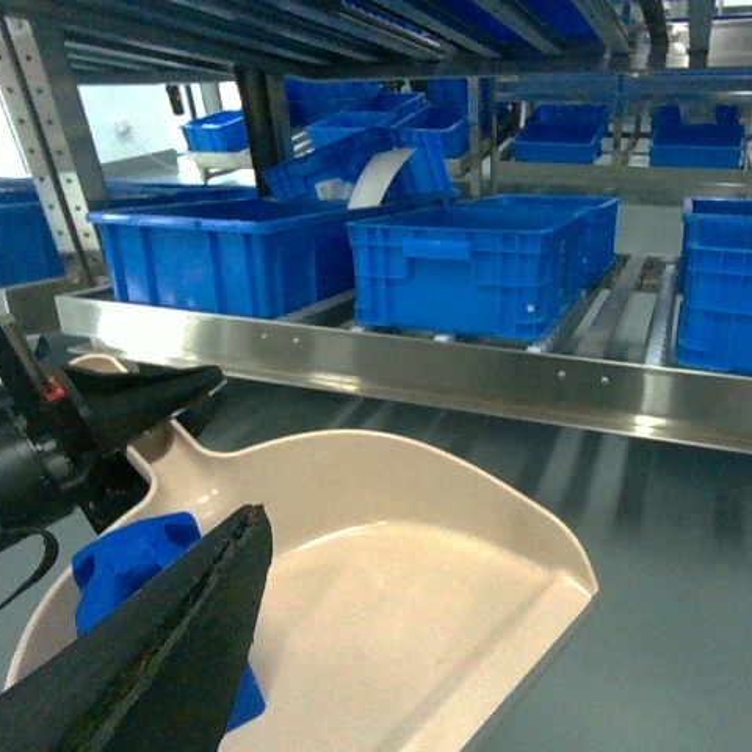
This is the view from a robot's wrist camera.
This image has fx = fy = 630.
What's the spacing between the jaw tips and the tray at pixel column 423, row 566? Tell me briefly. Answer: About 0.233 metres straight-line.
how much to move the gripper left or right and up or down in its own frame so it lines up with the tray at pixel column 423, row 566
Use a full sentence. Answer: The gripper should go 0.032 metres to the left and 0.170 metres down.
